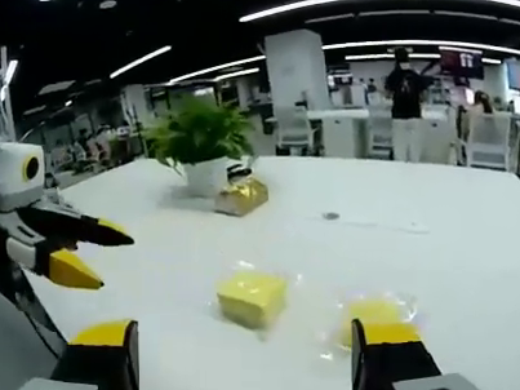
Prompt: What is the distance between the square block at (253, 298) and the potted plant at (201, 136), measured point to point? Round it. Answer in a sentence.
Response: The distance of the square block at (253, 298) from the potted plant at (201, 136) is about 59 cm.

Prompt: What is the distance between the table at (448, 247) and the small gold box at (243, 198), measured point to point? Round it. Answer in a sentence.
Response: The distance of the table at (448, 247) from the small gold box at (243, 198) is about 53 cm.

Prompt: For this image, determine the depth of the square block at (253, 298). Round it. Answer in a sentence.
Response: The depth of the square block at (253, 298) is 38 cm.

